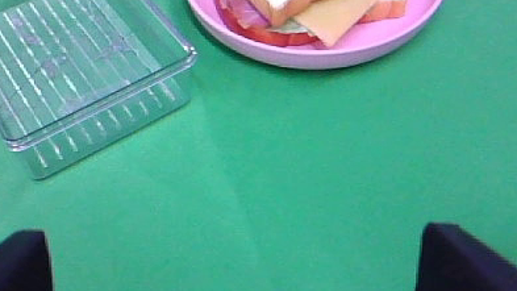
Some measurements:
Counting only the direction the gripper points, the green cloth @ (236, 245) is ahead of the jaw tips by 236 mm.
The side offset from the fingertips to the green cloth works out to 6 mm right.
